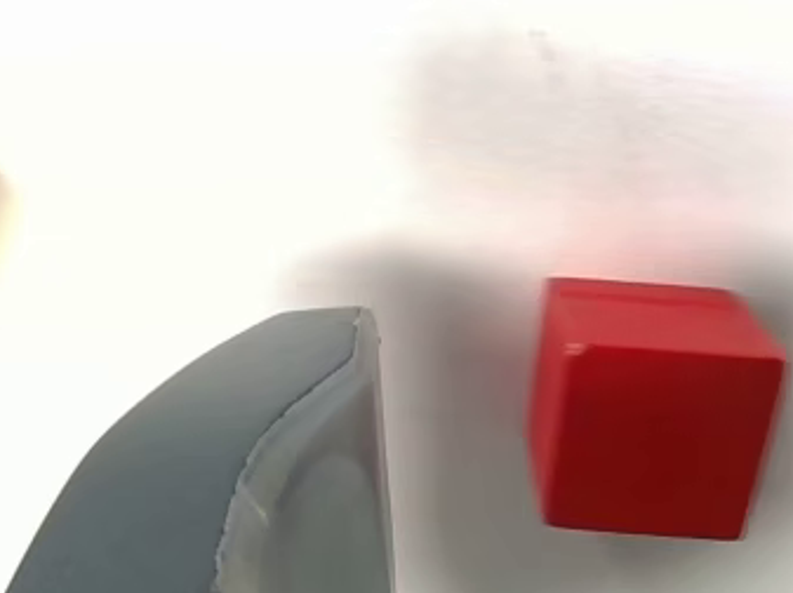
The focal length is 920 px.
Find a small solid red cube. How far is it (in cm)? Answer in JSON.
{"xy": [657, 377], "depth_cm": 16.8}
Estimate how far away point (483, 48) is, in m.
0.18
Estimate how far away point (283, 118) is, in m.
0.19
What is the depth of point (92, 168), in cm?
19.9
